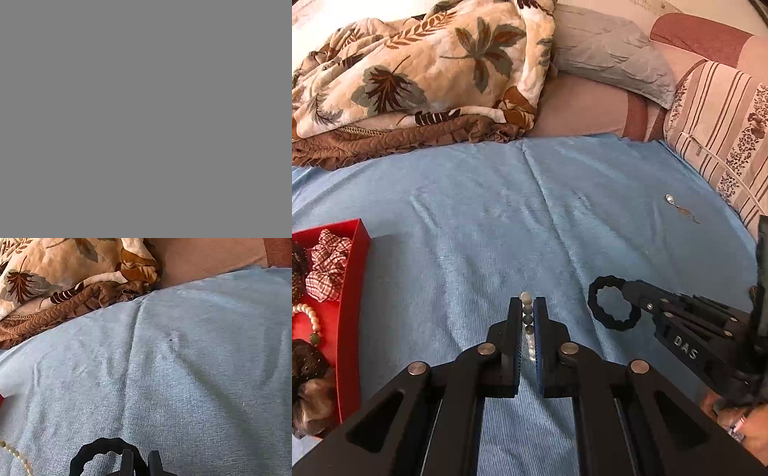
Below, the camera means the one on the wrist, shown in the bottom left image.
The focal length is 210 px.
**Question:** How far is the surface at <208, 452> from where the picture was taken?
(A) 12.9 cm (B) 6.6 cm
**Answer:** A

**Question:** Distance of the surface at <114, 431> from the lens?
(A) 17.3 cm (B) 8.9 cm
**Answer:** A

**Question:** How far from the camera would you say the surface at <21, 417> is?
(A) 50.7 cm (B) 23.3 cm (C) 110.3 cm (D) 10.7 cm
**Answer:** B

